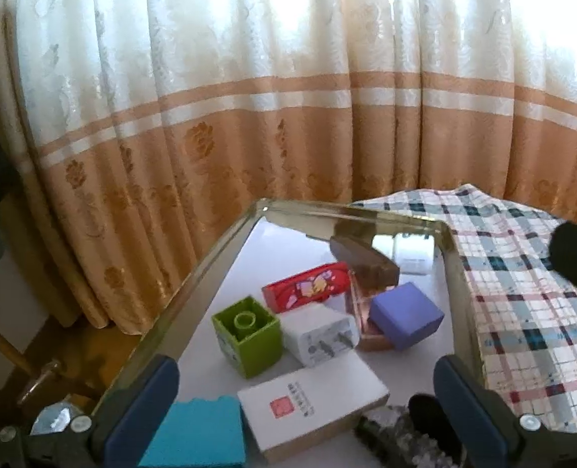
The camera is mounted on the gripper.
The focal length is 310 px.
For the log: distance between the red box at [309, 287] and the gold-rimmed metal tray at [213, 258]? Measure in centimetres. No need to be exact. Say it as you would aloud.
Eight centimetres.
Tell me by how much the white charger at [322, 335] is farther from the camera than the teal block at [198, 440]. Measure in centimetres. No need to be exact. Say it as you would aloud.
Five centimetres.
What's the depth to the purple box at [407, 315]? Measure in centimetres. No need to be exact. Say it as you would aloud.
Eighteen centimetres.
In this image, is the gold-rimmed metal tray at [213, 258] over 40 centimetres away from the camera?
No.
